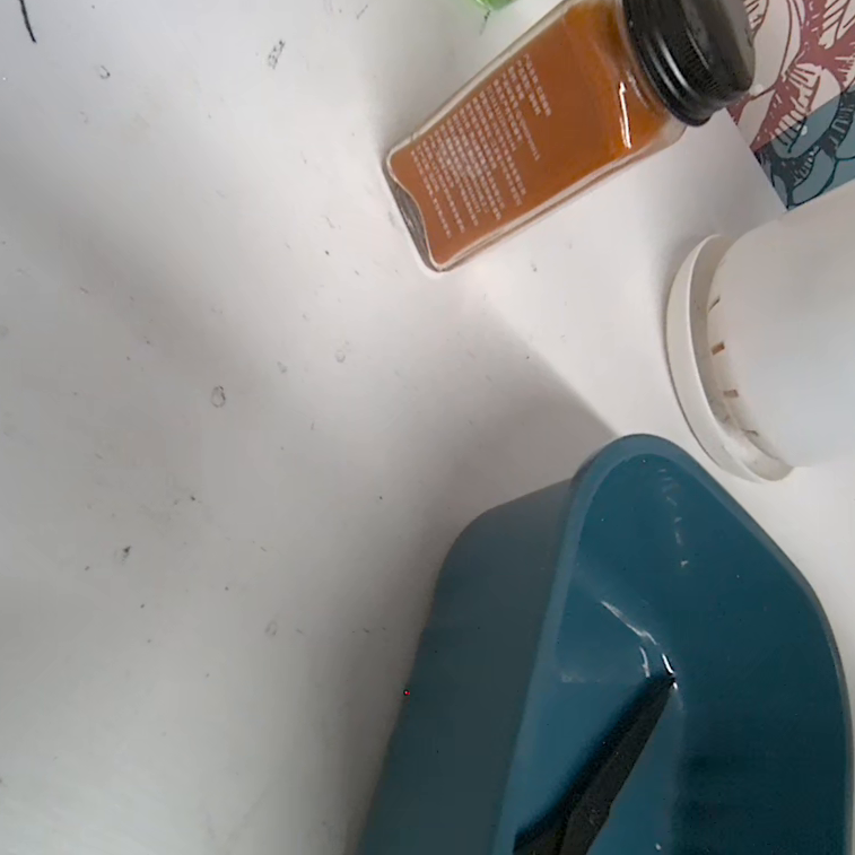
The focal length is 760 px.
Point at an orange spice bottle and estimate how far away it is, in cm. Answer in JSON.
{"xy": [634, 61], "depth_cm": 19.5}
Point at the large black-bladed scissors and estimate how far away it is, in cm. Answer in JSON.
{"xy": [550, 852], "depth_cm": 24.4}
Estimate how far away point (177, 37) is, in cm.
21.6
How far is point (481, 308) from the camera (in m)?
0.282
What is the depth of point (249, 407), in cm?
21.2
